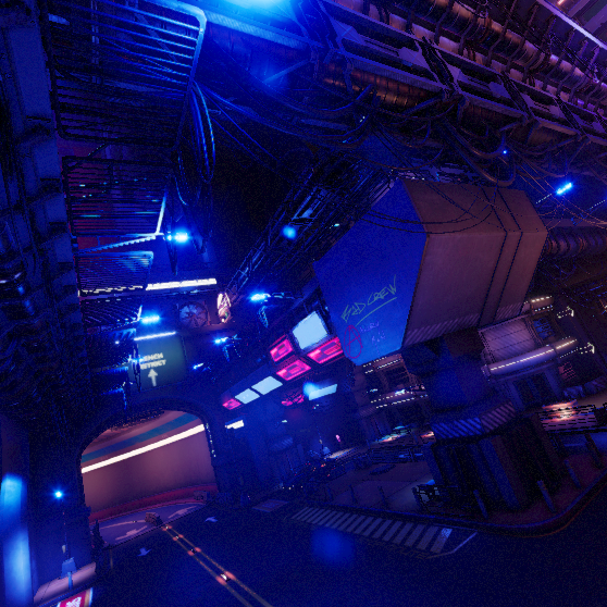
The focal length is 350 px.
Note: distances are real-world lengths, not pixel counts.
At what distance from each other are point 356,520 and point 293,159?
53065 millimetres

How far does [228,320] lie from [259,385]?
1511cm

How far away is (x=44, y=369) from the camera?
14959 mm

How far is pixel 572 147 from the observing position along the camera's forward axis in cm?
1792

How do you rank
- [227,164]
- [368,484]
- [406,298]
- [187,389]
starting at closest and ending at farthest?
[406,298], [368,484], [187,389], [227,164]

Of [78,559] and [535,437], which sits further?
[78,559]

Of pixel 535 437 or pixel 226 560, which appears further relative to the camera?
pixel 226 560

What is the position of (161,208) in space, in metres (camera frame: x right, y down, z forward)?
(-3.86, -2.59, 9.38)

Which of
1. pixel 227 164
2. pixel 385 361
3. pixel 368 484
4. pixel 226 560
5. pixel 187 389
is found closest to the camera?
pixel 226 560

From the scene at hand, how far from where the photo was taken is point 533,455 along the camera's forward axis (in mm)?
15185

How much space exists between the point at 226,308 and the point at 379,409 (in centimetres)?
2398

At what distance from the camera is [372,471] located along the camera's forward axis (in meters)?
27.5

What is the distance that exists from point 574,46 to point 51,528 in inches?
1858

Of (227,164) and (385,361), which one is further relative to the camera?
(227,164)

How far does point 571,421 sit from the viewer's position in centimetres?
2365

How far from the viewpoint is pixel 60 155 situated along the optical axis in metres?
51.3

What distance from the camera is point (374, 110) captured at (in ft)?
31.4

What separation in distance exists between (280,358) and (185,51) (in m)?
19.5

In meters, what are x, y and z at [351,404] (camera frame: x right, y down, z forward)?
(6.29, 13.13, 45.79)

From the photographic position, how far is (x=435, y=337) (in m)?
16.6

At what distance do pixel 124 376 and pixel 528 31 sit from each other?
29.9 metres

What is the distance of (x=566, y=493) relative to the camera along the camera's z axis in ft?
46.3

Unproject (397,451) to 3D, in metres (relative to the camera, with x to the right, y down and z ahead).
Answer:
(8.85, 13.98, 33.11)
